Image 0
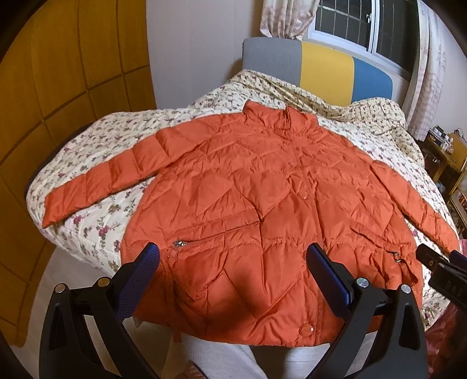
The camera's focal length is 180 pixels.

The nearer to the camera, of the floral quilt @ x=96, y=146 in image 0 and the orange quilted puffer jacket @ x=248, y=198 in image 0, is the orange quilted puffer jacket.
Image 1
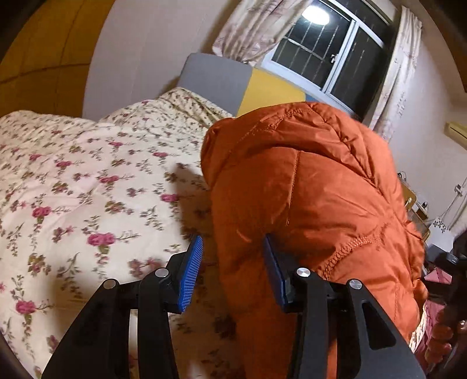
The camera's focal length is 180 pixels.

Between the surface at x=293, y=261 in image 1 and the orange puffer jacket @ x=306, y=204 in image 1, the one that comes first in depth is the surface at x=293, y=261 in image 1.
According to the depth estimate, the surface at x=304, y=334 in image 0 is 6.2 inches from the camera.
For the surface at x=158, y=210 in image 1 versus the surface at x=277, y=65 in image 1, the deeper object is the surface at x=277, y=65 in image 1.
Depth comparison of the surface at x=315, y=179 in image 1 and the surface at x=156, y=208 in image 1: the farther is the surface at x=156, y=208 in image 1.
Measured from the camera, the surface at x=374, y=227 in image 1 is 4.0 inches away.
